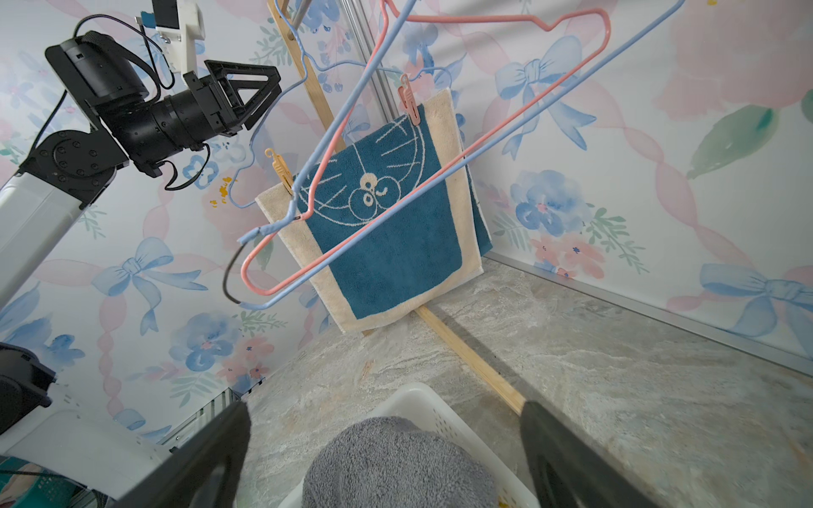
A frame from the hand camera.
the on-screen vertical direction for getting the grey towel at [388, 464] to the tan clothespin at [280, 166] is up
As seen in the photo, from the gripper the pink clothespin at [413, 108] is off to the right.
the depth move for the grey towel at [388, 464] to reach the tan clothespin at [280, 166], relative to the camera, is farther
The photo shows the tan clothespin at [280, 166], relative to the pink clothespin at [413, 108], on the left.
Measured along the camera's axes, the move that sends the grey towel at [388, 464] to where the pink clothespin at [413, 108] is comes to 0.038 m to the right, 0.400 m up and 0.145 m forward.
